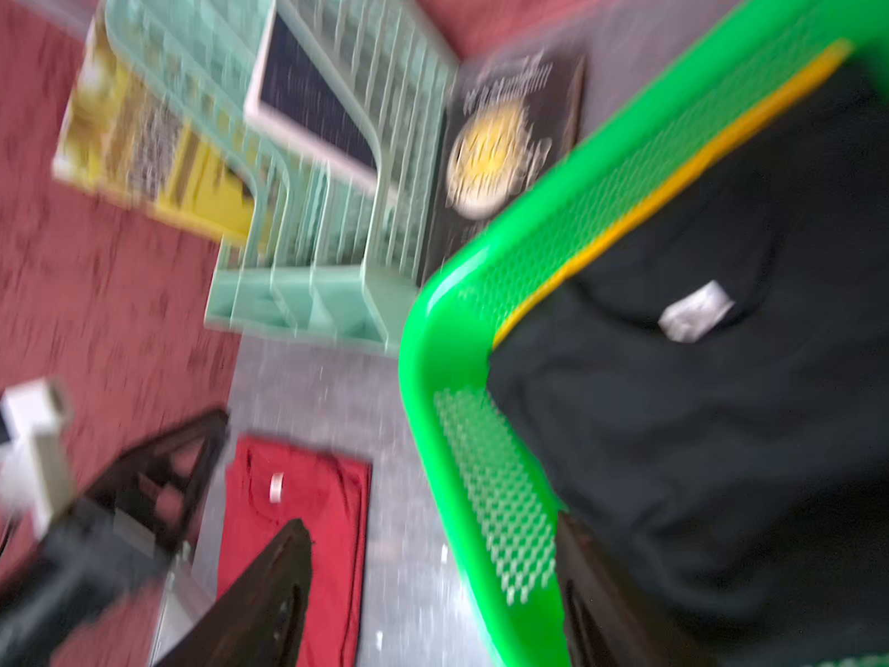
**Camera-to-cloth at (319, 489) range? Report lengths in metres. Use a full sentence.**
The range from the camera to the cloth at (319, 489) is 0.457 m.

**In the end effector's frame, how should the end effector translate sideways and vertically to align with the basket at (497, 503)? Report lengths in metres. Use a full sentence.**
It's 0.048 m to the right and 0.130 m down in the gripper's frame.

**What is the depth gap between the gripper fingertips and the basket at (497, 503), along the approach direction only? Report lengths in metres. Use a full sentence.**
The fingertips would draw level with the basket at (497, 503) after a forward move of 0.120 m.

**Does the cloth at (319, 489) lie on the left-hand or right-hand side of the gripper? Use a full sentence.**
Relative to the end effector, the cloth at (319, 489) falls on the left.

